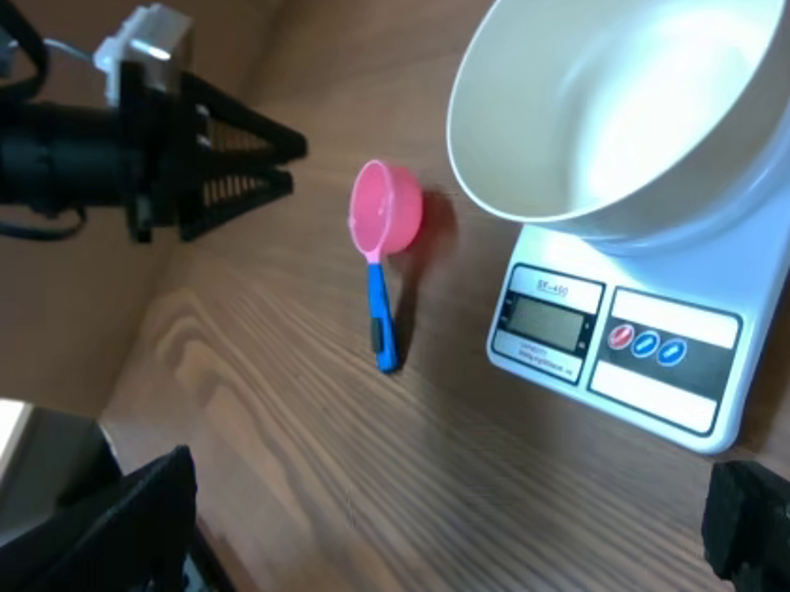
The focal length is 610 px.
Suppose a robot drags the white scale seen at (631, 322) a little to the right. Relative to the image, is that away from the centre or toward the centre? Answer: away from the centre
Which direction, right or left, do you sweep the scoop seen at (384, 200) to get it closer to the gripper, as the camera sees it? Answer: right
